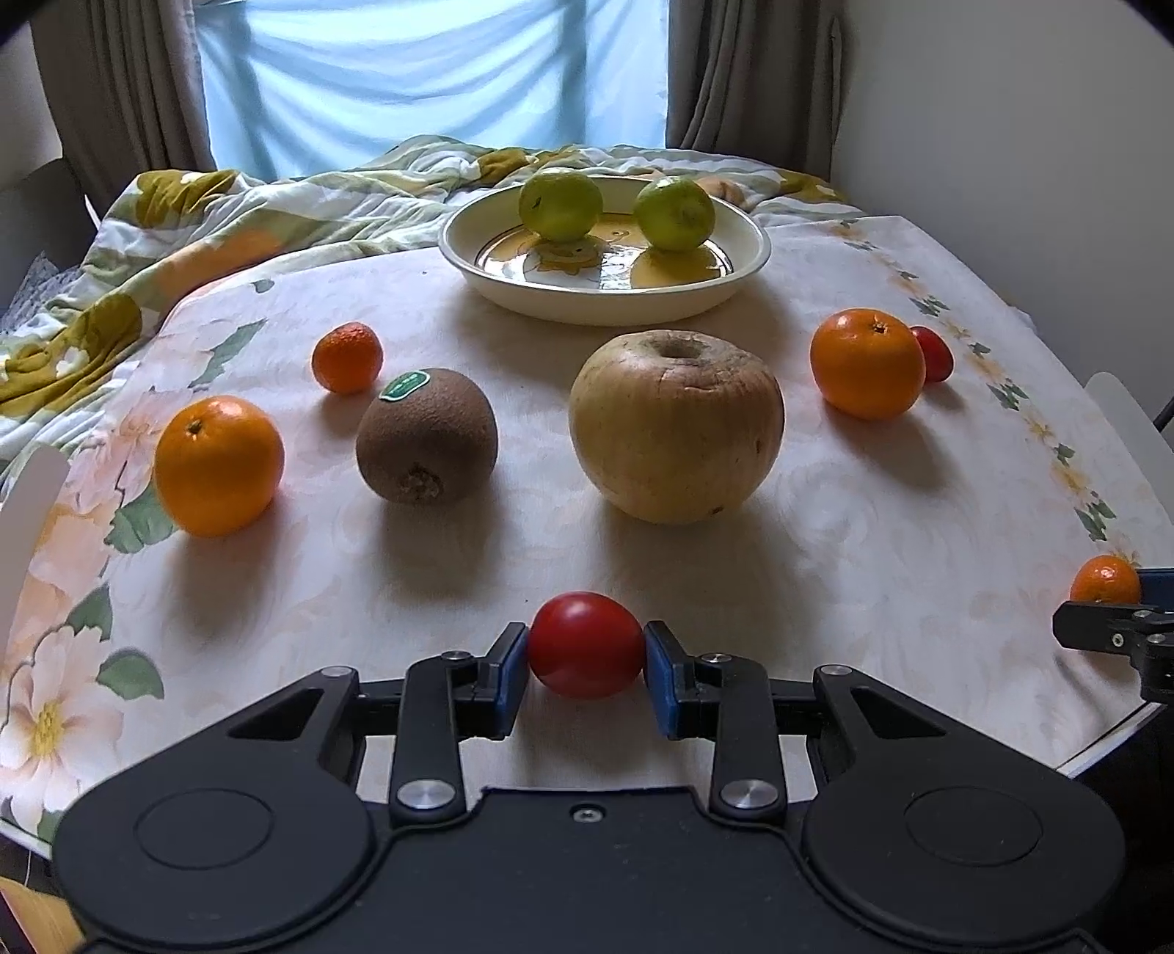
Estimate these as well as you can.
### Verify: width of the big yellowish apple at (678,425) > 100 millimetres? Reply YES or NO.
NO.

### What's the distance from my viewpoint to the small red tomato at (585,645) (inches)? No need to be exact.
5 inches.

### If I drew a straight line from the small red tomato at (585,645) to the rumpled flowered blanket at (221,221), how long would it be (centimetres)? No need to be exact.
100 centimetres.

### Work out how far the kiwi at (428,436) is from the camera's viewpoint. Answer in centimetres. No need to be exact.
17 centimetres.

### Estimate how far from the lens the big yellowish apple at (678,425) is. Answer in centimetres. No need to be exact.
15 centimetres.

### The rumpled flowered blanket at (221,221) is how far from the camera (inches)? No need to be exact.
27 inches.

